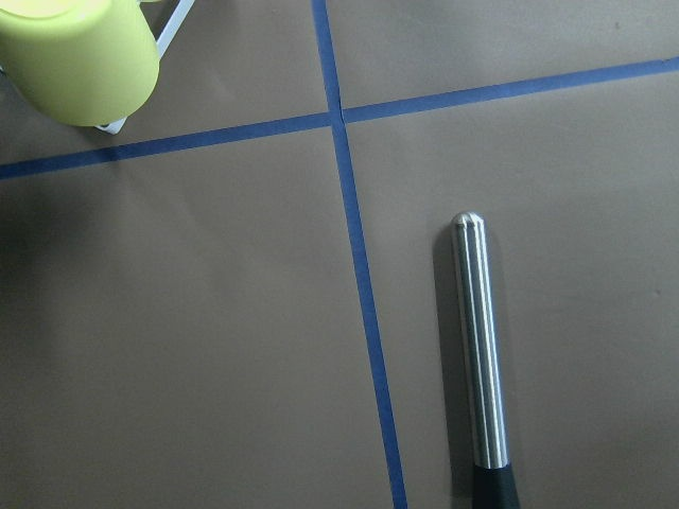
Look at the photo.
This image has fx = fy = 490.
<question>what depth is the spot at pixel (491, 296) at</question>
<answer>33.7 cm</answer>
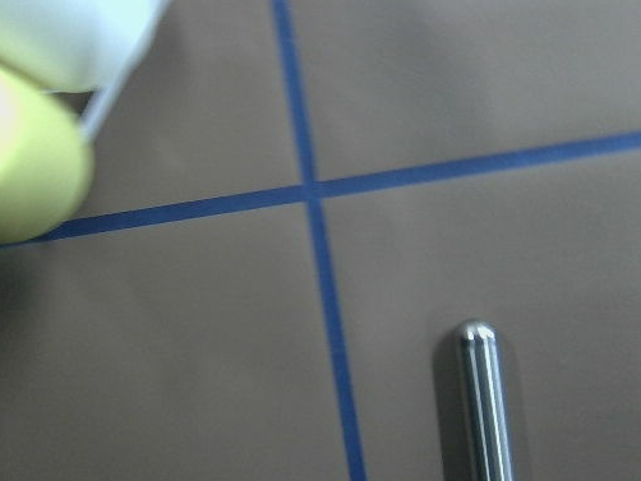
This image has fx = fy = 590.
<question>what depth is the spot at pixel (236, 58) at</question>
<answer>33.0 cm</answer>
